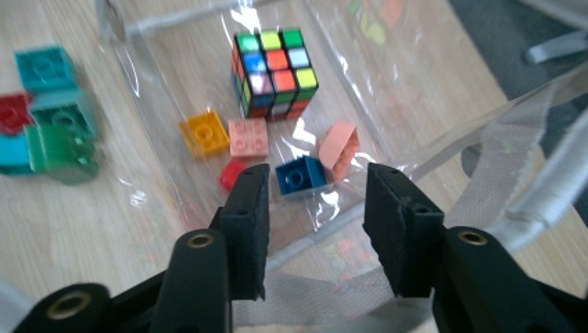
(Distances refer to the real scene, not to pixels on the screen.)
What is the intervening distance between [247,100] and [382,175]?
0.167 meters

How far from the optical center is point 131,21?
0.898 feet

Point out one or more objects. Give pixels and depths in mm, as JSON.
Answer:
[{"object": "puzzle cube", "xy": [273, 68], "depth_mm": 231}, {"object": "blue block", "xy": [298, 175], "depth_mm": 254}]

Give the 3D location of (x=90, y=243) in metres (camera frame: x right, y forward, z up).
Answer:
(-0.152, 0.225, -0.058)

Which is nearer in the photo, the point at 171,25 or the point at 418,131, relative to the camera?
the point at 171,25

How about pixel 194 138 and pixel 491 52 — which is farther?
pixel 491 52

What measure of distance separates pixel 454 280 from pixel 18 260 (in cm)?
27.6

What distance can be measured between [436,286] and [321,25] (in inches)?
12.12

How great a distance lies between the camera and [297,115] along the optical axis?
0.925 ft

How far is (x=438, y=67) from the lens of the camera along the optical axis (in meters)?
0.348

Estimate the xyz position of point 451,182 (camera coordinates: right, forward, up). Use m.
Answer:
(0.164, 0.312, -0.017)

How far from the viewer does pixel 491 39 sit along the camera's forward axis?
4.282ft

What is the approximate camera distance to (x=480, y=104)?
34.9 cm

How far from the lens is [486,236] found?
0.068 metres

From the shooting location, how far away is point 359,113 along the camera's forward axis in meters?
0.308

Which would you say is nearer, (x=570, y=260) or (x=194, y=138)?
(x=194, y=138)

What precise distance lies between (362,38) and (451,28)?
12.7 cm

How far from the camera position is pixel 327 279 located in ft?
0.847
